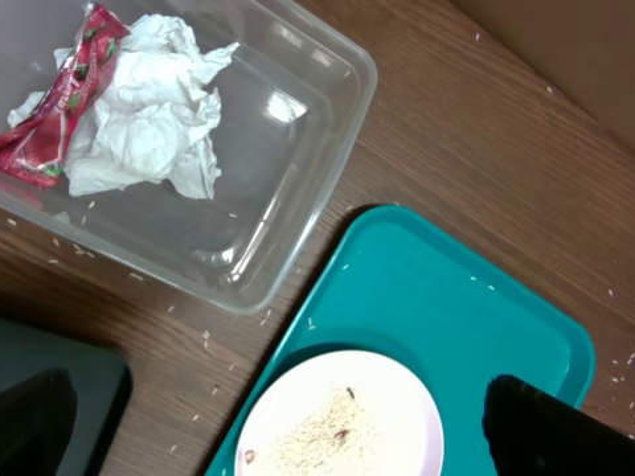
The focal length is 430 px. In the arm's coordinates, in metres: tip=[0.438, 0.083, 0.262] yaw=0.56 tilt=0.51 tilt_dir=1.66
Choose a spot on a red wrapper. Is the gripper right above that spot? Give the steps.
Red wrapper: pixel (25, 152)
Spot straight below the gripper: (209, 290)
Error right in the image ≈ -0.121 m
Error up in the image ≈ 0.089 m
Image right, in the arm's axes = (cos(yaw), sin(yaw)) = (cos(0.56), sin(0.56)) = (0.847, 0.531)
Image up, in the arm's axes = (-sin(yaw), cos(yaw)) = (-0.531, 0.847)
Move = error right · image right + error up · image up = -0.121 · (0.847, 0.531) + 0.089 · (-0.531, 0.847) = (-0.150, 0.011) m
New position = tip + move = (0.438, 0.083) + (-0.150, 0.011) = (0.288, 0.094) m
Distance to move = √((-0.150)² + 0.011²) = 0.150 m
Lined up (within 0.02 m)? 0.150 ≥ 0.02, so no
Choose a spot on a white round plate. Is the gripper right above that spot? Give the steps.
White round plate: pixel (364, 370)
Spot straight below the gripper: (209, 290)
Error right in the image ≈ 0.142 m
Error up in the image ≈ -0.083 m
Image right, in the arm's axes = (cos(yaw), sin(yaw)) = (cos(0.56), sin(0.56)) = (0.847, 0.531)
Image up, in the arm's axes = (-sin(yaw), cos(yaw)) = (-0.531, 0.847)
Move = error right · image right + error up · image up = 0.142 · (0.847, 0.531) + (-0.083) · (-0.531, 0.847) = (0.164, 0.005) m
New position = tip + move = (0.438, 0.083) + (0.164, 0.005) = (0.602, 0.088) m
Distance to move = √(0.164² + 0.005²) = 0.164 m
Lined up (within 0.02 m)? 0.164 ≥ 0.02, so no
